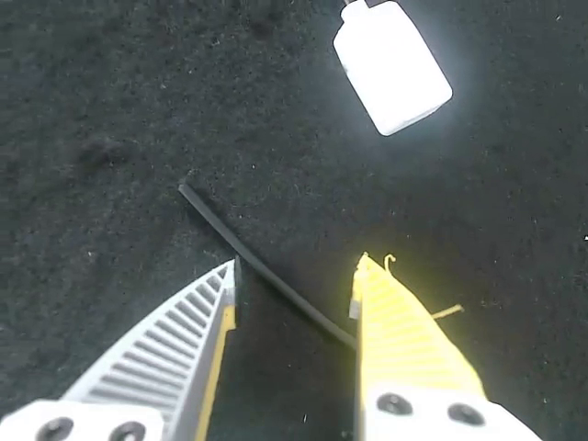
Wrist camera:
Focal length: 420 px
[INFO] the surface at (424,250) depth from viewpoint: 17.2cm.
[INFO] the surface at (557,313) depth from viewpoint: 18.2cm.
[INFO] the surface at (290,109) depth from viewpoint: 16.8cm.
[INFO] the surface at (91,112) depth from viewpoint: 14.9cm.
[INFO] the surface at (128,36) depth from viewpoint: 15.7cm.
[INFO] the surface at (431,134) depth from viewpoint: 18.3cm.
